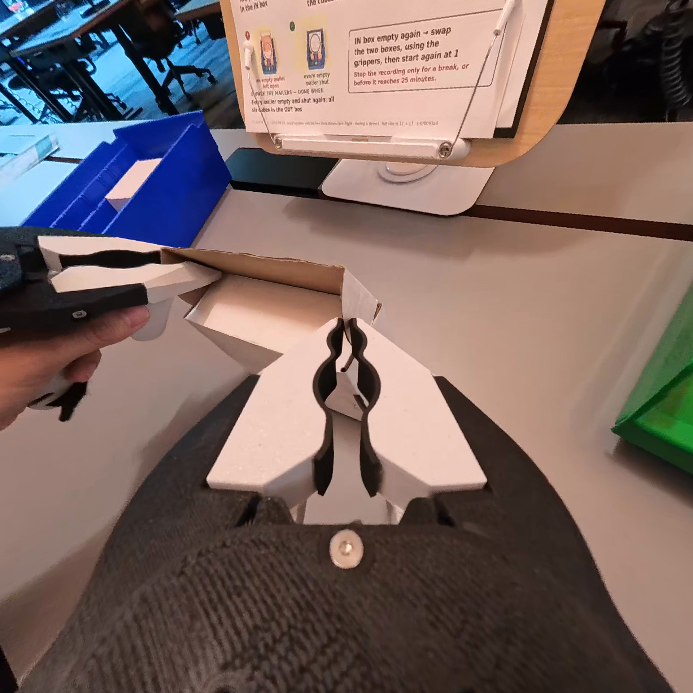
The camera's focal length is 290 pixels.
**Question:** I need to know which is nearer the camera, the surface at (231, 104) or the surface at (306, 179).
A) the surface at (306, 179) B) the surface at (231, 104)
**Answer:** A

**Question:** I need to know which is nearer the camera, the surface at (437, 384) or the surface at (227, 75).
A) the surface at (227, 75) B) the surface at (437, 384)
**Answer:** B

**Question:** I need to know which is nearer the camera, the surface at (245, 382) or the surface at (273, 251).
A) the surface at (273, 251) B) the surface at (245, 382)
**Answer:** B

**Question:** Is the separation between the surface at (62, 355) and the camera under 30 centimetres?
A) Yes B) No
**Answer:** A

